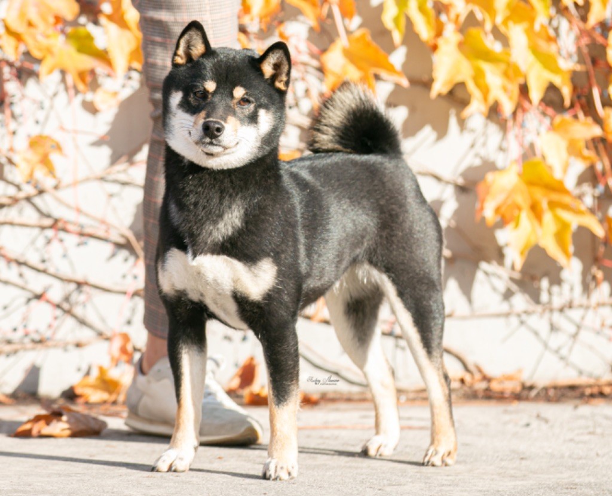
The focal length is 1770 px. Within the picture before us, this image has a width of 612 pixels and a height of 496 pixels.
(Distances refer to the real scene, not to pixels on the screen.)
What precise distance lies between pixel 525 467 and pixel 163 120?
1349mm

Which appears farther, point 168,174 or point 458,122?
point 458,122

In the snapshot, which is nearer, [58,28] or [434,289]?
[434,289]

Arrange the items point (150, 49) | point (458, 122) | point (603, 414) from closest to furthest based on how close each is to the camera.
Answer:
point (150, 49), point (603, 414), point (458, 122)

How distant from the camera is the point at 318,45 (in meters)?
7.69

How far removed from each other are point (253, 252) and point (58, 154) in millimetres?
2991

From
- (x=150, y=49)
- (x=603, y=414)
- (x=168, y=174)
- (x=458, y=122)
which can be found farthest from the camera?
(x=458, y=122)

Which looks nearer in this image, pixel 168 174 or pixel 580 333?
pixel 168 174

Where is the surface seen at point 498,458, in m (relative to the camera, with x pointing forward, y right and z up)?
(5.11, 0.56, -0.61)

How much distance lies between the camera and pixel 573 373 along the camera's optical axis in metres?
8.08

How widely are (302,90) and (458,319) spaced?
4.09ft

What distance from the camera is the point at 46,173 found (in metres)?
6.96

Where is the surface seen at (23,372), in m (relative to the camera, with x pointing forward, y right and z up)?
(7.15, -1.14, -0.50)

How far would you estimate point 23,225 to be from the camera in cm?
716

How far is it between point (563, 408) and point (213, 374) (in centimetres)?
169

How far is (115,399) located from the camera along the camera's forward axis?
7223 mm

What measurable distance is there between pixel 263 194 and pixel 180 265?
0.28 m

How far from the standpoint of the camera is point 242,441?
17.7ft

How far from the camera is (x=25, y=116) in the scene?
7195 millimetres

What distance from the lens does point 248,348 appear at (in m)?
7.49

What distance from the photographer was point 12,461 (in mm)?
4543

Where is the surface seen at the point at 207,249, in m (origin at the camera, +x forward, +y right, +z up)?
(4.27, -0.24, 0.00)

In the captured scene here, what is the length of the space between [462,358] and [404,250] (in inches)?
113
